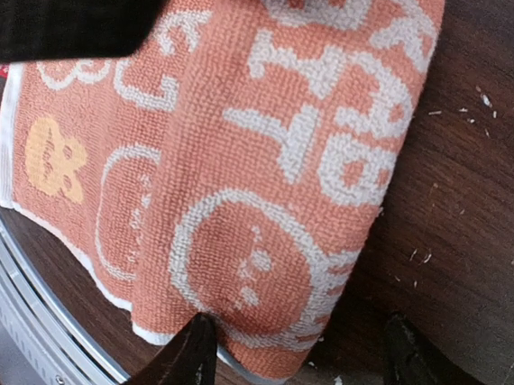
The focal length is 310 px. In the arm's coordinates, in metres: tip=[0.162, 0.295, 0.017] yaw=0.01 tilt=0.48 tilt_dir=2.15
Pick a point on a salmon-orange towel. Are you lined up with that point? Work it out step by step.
Salmon-orange towel: at (289, 160)
Where the gripper would land: (298, 330)
Offset right in the image ≈ 0.005 m, after correcting for the viewing angle (in raw pixels, the point is left of the landing spot)
Offset up in the image ≈ 0.057 m
Image right, in the arm's axes = (cos(yaw), sin(yaw)) = (cos(0.01), sin(0.01)) = (1.000, 0.010)
Image up, in the arm's axes = (-sin(yaw), cos(yaw)) = (-0.010, 1.000)
Move = offset right × image right + offset up × image up = 0.005 × (1.000, 0.010) + 0.057 × (-0.010, 1.000) = (0.004, 0.057) m
New position = tip + move = (0.162, 0.295) + (0.004, 0.057) = (0.166, 0.352) m
Length of the move = √(0.004² + 0.057²) = 0.057 m
Lined up (within 0.02 m)? 0.057 ≥ 0.02, so no
